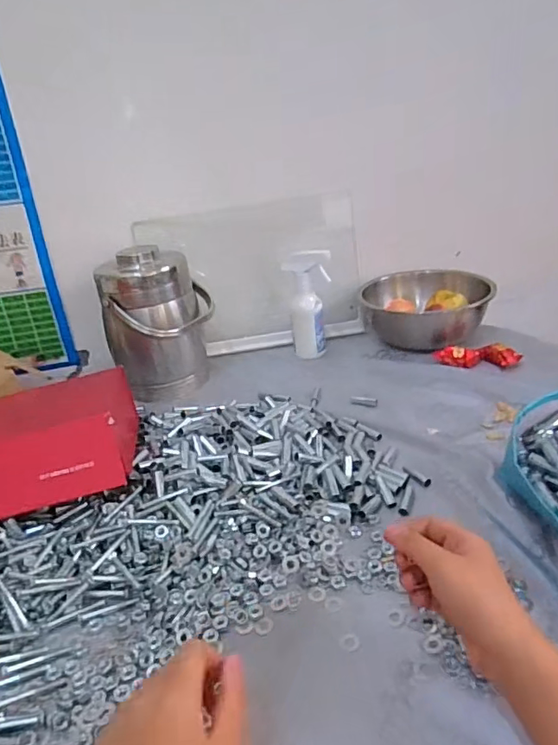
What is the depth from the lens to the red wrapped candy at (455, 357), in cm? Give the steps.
Edge pixels: (433, 354), (481, 360)
True span across the view ≈ 7.8 cm
Apparent span = √((481 − 433)² + (360 − 354)²) = 48 px
Focal length ≈ 530 px
Distance = focal length × true span ÷ apparent span = 530 × 7.8 ÷ 48 = 86.1 cm
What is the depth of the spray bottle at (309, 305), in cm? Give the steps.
Edge pixels: (305, 250), (308, 359)
True span across the view ≈ 19.3 cm
Apparent span = √((308 − 305)² + (359 − 250)²) = 109 px
Distance = focal length × true span ÷ apparent span = 530 × 19.3 ÷ 109 = 93.8 cm
